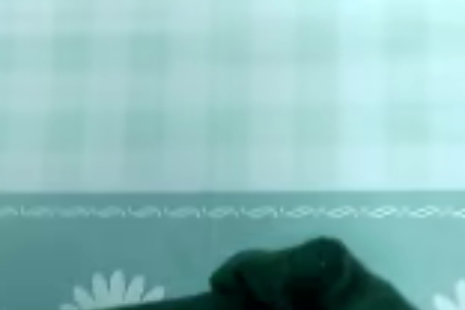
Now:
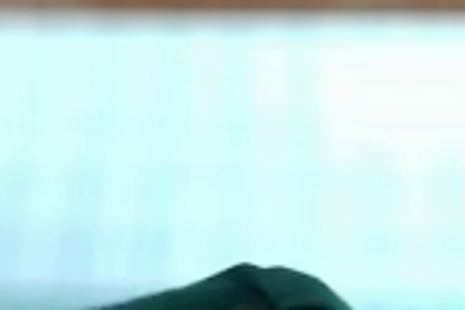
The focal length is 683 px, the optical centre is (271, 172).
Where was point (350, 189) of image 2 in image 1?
[458, 86]
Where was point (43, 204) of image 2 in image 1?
[110, 115]
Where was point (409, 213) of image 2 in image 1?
out of view
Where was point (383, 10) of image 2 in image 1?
out of view
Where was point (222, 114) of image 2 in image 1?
out of view
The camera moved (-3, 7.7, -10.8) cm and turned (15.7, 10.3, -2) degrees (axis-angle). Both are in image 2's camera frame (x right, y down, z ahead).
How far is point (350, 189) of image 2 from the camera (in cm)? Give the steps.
In image 1: (458, 86)
Lens distortion: small
Without the rotation = (458, 86) rotated by (-15.7, -10.3, 2) degrees = (330, 279)
Parallax in y = 279 - 189 = 90 px
Pixels from centre = 279 - 172 = 107 px
Depth = (focal length * move down - pixels from centre * move ahead) / parallax = (683 * 7.7 - 107 * (-10.8)) / 90 = (5259.1 - (-1155.6)) / 90 = 6414.7 / 90 = 71.3 cm
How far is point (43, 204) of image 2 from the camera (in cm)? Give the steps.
In image 1: (110, 115)
Lens distortion: small
Without the rotation = (110, 115) rotated by (-15.7, -10.3, 2) degrees = (-32, 298)
Parallax in y = 298 - 204 = 94 px
Pixels from centre = 298 - 172 = 126 px
Depth = (focal length * move down - pixels from centre * move ahead) / parallax = (683 * 7.7 - 126 * (-10.8)) / 94 = (5259.1 - (-1360.8)) / 94 = 6619.9 / 94 = 70.4 cm
